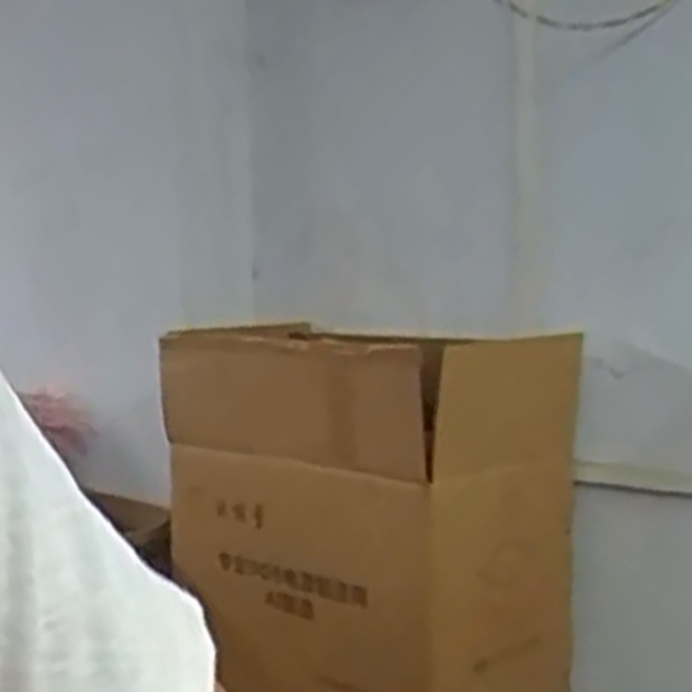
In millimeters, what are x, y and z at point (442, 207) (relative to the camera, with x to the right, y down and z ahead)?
(138, -197, 1638)

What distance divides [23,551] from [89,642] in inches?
1.16

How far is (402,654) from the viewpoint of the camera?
1.324 meters

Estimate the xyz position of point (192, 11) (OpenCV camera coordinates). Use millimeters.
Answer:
(-249, -543, 1846)

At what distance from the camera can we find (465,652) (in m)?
1.355

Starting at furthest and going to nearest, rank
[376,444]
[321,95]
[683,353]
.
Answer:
1. [321,95]
2. [683,353]
3. [376,444]

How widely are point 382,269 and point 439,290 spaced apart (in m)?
0.115

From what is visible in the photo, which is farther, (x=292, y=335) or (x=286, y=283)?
(x=286, y=283)

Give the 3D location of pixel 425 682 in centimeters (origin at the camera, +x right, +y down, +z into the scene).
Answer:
(9.3, 39.2, 132.9)

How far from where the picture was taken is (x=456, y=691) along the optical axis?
1342 millimetres

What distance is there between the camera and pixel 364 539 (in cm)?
135.4

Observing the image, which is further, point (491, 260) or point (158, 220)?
point (158, 220)

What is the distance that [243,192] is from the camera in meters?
1.897

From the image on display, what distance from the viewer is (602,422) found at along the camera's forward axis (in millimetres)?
1643

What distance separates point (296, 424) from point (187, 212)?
24.71 inches

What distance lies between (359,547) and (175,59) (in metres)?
0.918

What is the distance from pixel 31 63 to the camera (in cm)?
187.3

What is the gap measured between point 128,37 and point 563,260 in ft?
2.635

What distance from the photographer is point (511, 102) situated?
1.600 m

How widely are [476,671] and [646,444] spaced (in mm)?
406

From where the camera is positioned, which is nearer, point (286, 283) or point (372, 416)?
point (372, 416)

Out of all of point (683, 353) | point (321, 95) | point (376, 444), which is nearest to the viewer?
point (376, 444)

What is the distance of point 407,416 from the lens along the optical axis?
4.384 ft
